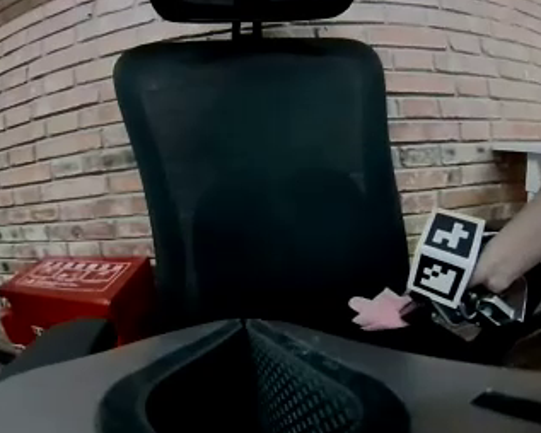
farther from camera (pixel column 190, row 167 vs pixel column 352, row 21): pixel column 352, row 21
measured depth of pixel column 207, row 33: 49.4 cm
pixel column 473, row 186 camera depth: 62.7 cm
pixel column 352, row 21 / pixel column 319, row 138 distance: 34.6 cm
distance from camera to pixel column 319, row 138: 44.0 cm
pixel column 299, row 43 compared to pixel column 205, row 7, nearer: pixel column 205, row 7
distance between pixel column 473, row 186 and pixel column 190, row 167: 72.9 cm
